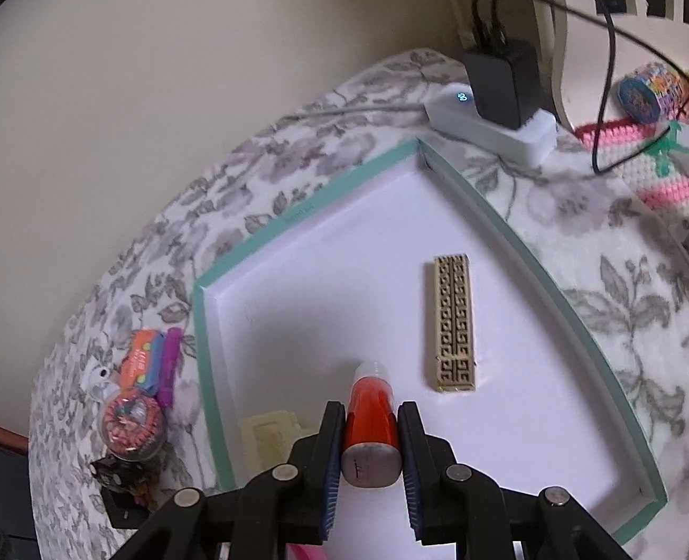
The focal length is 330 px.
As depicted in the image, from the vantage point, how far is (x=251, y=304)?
266 mm

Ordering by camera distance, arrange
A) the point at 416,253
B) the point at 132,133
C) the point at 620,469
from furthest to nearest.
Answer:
the point at 132,133 → the point at 416,253 → the point at 620,469

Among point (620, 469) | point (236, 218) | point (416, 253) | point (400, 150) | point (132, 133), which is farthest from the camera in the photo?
point (132, 133)

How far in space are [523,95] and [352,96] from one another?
0.255 metres

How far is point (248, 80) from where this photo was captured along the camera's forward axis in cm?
38.9

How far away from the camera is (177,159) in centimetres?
43.8

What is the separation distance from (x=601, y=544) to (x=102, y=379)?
42.1cm

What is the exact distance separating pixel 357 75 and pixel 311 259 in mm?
324

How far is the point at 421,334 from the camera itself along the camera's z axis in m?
0.190

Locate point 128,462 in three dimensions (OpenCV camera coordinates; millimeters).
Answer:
(-202, 154, 212)

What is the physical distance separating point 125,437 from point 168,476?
0.178ft

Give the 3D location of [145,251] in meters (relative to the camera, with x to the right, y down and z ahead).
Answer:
(-0.304, -0.053, 0.431)

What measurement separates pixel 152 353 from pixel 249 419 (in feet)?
0.573

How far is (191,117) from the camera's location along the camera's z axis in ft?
1.314

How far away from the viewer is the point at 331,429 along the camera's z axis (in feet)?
0.315

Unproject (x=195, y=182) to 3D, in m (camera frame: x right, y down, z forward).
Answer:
(-0.230, -0.158, 0.454)

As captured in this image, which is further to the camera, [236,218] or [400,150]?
[236,218]

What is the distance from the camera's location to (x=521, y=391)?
149 mm

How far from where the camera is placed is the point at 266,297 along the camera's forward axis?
0.262m

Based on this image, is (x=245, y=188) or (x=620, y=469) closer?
(x=620, y=469)

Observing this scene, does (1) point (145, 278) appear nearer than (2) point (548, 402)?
No

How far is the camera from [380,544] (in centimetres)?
13.8

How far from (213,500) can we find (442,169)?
0.240m
